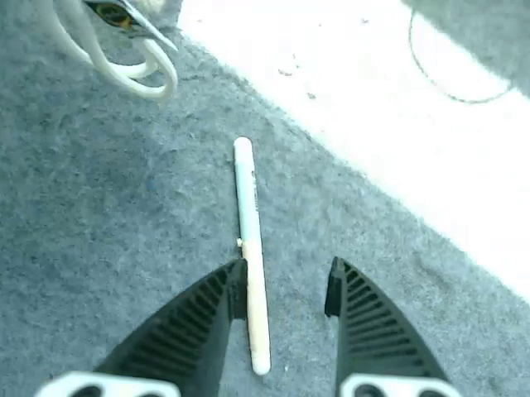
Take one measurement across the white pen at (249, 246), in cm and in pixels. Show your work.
Physical size ≈ 14.6 cm
Opposite edges: (239, 137), (261, 374)
Size in pixels = √((261 − 239)² + (374 − 137)²) = 238 px
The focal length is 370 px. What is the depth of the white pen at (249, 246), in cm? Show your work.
Depth = focal length × physical size ÷ size in pixels = 370 × 14.6 ÷ 238 = 22.7 cm
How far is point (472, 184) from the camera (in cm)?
25.4
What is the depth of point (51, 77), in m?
0.22
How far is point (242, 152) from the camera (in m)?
0.23
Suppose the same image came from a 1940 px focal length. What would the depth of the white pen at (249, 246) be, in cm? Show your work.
Depth = focal length × physical size ÷ size in pixels = 1940 × 14.6 ÷ 238 = 119.0 cm
